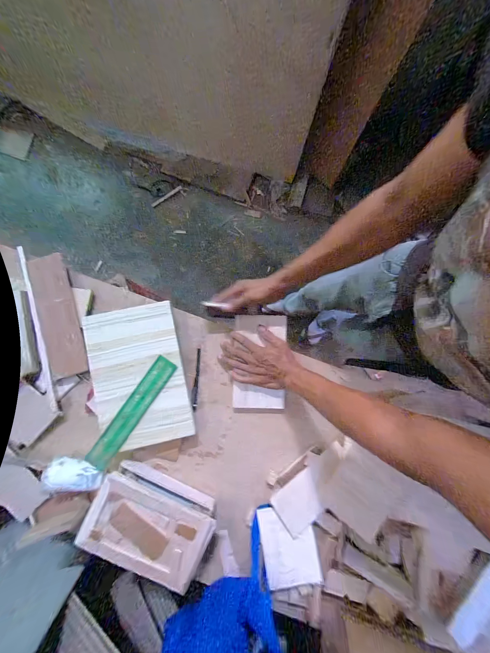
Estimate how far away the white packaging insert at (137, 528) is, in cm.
44.3
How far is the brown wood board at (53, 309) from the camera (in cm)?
50.5
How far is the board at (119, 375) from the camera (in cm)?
47.3
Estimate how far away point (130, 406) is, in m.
0.464
